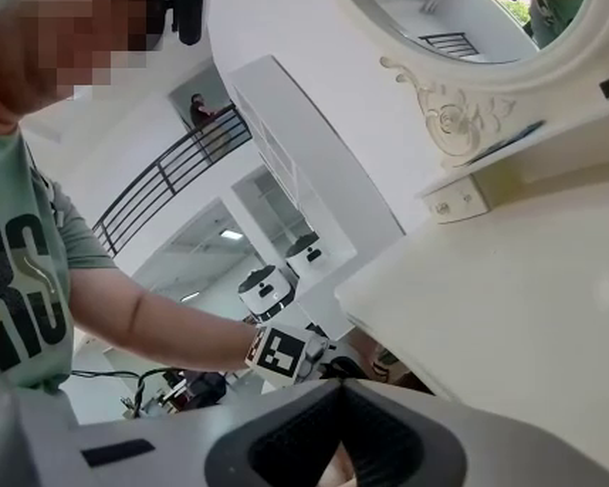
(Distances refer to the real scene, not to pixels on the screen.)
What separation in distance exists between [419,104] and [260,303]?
7.397ft

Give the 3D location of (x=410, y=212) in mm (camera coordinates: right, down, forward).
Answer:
(425, -137, 808)

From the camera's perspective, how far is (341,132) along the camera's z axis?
958mm

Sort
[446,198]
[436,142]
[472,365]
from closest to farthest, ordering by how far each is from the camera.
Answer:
1. [472,365]
2. [446,198]
3. [436,142]

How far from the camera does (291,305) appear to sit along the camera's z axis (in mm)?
2328

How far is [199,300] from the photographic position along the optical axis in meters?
6.144

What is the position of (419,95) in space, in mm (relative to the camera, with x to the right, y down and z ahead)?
(249, -354, 415)

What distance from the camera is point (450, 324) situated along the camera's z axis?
0.526 feet

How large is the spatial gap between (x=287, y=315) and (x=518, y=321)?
7.701 ft

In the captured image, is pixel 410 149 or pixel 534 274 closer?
pixel 534 274

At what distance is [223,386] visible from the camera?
1845mm

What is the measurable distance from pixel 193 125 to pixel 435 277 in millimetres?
4622

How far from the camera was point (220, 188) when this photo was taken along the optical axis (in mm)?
3215

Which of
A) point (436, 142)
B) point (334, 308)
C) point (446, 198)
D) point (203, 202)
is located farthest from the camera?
point (203, 202)

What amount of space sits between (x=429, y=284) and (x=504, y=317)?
0.137 meters

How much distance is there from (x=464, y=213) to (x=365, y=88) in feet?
1.648

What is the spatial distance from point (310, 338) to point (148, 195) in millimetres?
4200

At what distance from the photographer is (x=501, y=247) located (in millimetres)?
196

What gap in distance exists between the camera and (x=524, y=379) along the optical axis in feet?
0.219

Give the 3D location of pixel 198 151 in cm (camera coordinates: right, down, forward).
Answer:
(-176.2, -153.8, 339.2)

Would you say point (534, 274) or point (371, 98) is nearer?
point (534, 274)

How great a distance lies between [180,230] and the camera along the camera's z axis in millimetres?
3323

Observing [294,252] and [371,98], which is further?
[294,252]
